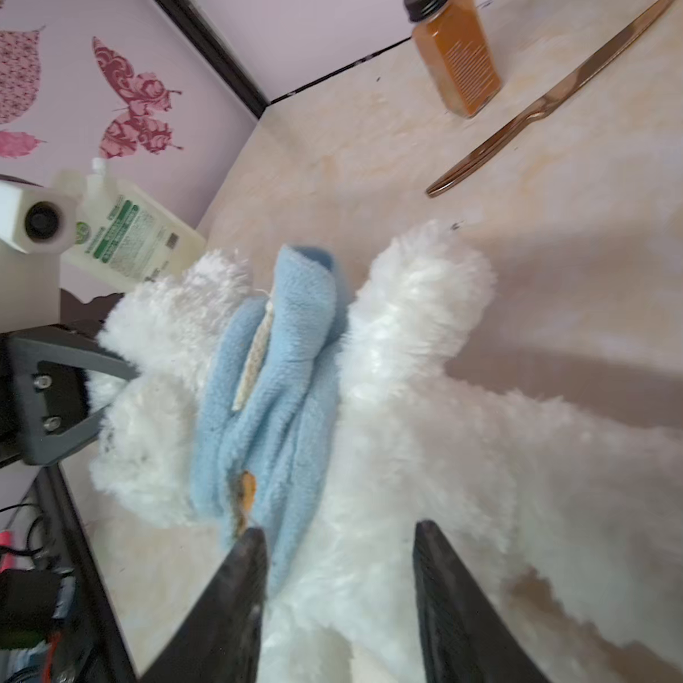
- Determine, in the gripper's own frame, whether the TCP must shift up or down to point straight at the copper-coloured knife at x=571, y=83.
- Up.
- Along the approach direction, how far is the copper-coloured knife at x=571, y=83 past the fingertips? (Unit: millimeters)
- 287 mm.
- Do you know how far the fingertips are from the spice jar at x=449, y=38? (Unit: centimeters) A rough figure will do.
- 36 cm.
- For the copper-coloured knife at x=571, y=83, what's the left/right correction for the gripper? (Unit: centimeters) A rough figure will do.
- Right 19 cm.
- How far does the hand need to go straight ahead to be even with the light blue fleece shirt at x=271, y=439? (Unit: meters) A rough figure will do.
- 0.05 m.
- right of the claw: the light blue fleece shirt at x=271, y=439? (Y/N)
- N.
